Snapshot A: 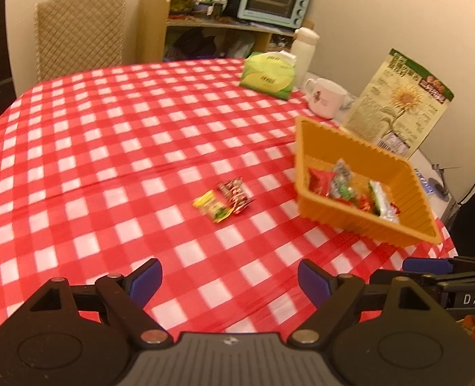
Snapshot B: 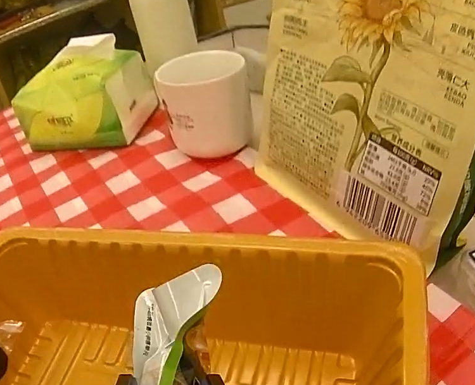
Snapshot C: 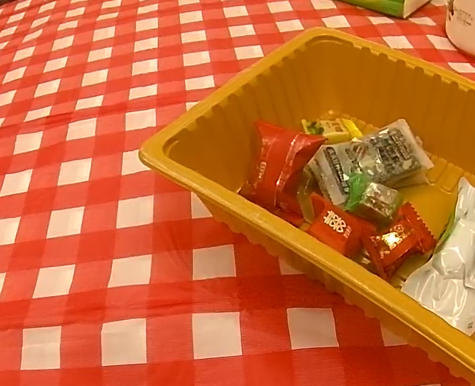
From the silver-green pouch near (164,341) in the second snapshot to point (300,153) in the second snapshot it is 27.5 cm.
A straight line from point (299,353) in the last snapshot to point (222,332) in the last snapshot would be 4.7 cm long.
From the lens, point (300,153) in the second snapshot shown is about 37.5 cm away.
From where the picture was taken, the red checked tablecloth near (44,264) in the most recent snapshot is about 33.0 cm away.
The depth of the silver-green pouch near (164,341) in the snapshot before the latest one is 11.8 cm.
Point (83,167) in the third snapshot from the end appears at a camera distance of 34.2 cm.
